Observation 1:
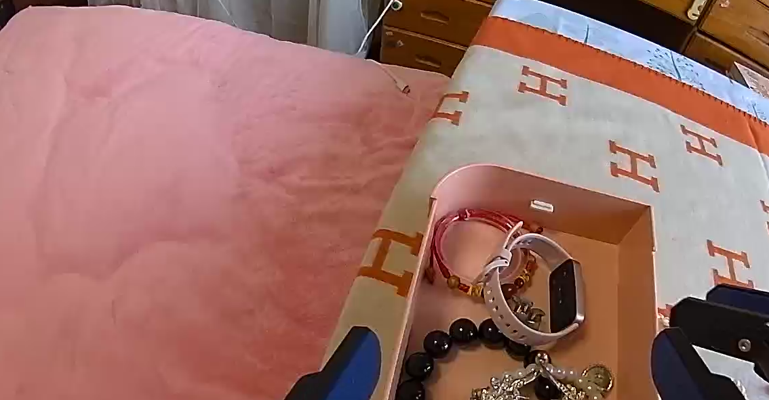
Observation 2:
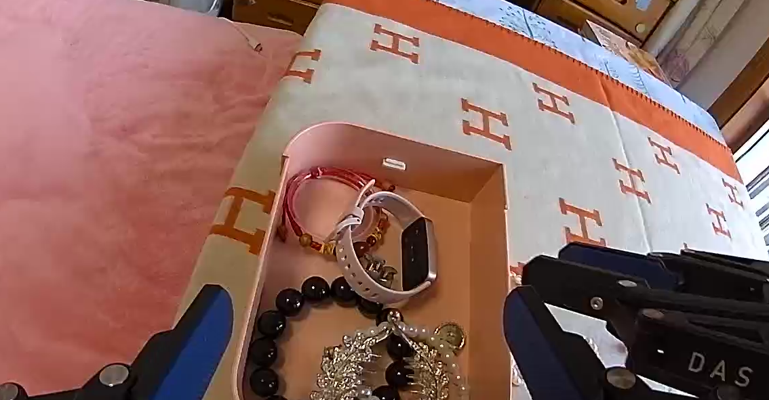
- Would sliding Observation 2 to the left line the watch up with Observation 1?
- no
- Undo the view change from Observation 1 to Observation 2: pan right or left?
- left
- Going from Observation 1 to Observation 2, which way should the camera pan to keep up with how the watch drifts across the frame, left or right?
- left
